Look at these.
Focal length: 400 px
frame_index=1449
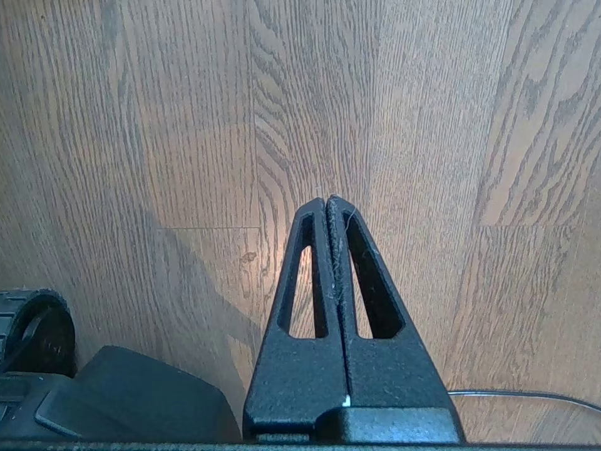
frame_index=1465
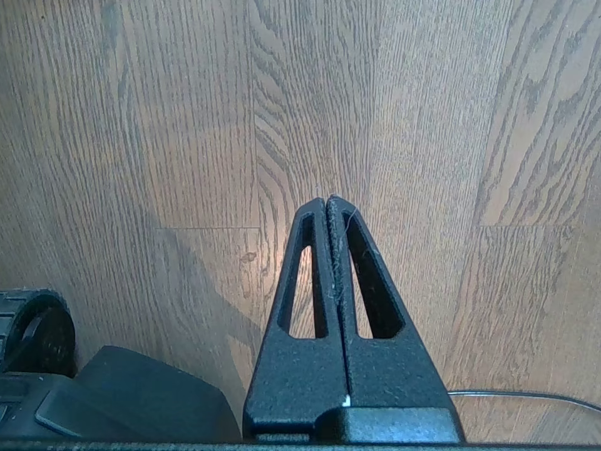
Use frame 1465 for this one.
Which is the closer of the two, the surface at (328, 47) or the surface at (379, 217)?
the surface at (328, 47)
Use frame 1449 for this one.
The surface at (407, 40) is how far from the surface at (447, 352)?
around 38.7 cm
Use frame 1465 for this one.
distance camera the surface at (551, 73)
around 40.2 cm
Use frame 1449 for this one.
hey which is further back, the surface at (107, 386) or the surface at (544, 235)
the surface at (544, 235)
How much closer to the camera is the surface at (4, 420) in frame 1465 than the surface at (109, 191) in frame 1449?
14.7 cm
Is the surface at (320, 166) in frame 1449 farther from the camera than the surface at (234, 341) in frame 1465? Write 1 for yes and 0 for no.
0
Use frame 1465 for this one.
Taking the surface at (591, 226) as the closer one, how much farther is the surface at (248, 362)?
around 8.0 cm
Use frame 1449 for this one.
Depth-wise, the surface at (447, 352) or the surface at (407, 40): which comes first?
the surface at (407, 40)
